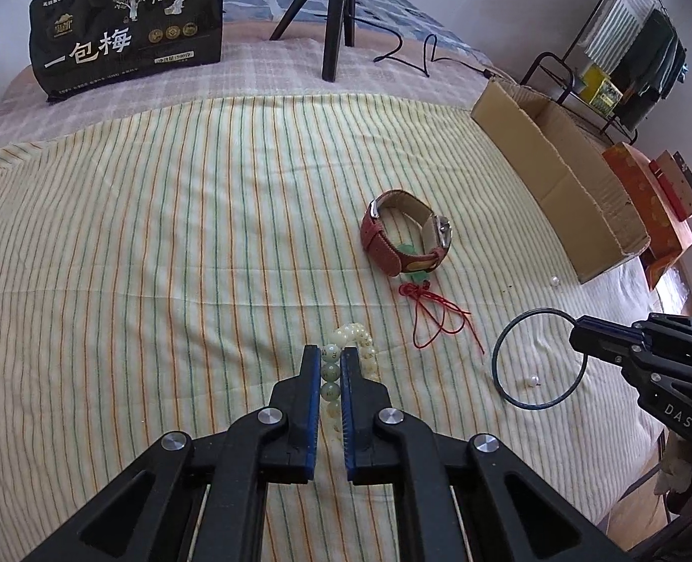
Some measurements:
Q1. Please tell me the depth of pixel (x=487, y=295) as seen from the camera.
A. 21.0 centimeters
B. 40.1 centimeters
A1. A. 21.0 centimeters

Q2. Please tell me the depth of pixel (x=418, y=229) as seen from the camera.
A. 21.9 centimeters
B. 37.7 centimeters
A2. A. 21.9 centimeters

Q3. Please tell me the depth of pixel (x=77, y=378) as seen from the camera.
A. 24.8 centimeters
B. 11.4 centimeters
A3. B. 11.4 centimeters

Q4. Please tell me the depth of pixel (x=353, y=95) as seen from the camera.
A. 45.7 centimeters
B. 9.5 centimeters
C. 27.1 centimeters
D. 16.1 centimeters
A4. C. 27.1 centimeters

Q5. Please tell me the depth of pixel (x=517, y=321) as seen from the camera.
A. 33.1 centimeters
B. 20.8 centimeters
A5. B. 20.8 centimeters

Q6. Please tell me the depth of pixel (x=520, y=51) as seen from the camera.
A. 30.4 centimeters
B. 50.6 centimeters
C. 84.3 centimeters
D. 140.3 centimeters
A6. D. 140.3 centimeters

